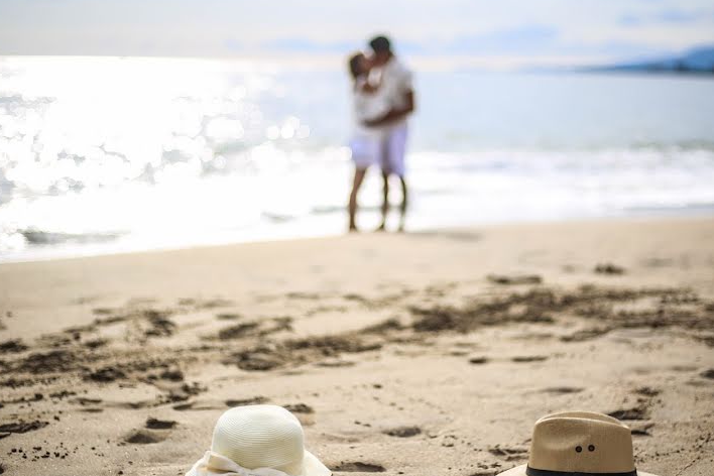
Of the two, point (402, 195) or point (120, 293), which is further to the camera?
point (402, 195)

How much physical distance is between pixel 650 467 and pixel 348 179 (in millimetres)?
11555

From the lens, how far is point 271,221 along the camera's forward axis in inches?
389

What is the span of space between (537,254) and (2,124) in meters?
17.8

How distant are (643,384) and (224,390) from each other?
6.52 feet

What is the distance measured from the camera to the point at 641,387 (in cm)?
391

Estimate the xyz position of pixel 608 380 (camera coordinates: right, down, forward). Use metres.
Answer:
(1.22, 0.69, 4.01)

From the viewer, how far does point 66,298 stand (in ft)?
17.7

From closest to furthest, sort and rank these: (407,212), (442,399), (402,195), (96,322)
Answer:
(442,399), (96,322), (402,195), (407,212)

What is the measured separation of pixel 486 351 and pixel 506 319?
65cm

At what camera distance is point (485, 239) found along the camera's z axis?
25.9 ft

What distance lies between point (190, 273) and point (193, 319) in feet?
4.13

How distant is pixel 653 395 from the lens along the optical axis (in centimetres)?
381

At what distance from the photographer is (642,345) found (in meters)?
4.56

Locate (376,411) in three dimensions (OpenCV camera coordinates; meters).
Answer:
(0.09, 0.77, 3.69)

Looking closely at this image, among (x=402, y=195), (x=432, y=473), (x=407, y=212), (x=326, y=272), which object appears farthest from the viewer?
(x=407, y=212)

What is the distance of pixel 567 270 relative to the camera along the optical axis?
21.1 feet

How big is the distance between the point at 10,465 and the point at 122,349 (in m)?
1.39

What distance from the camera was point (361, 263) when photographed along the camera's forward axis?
664 centimetres

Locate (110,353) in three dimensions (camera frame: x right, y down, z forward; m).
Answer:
(-1.28, 0.60, 4.39)

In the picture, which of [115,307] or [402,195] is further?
[402,195]

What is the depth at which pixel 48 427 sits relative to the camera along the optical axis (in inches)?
136

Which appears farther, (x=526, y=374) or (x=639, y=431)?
(x=526, y=374)
